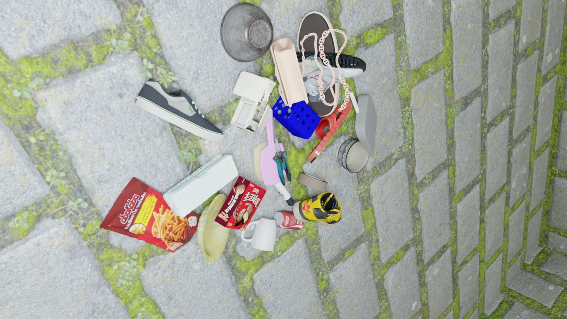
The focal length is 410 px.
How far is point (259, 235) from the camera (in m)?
1.184
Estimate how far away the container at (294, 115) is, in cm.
116.3
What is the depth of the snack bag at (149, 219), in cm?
100.0
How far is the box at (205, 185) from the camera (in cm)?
102.3
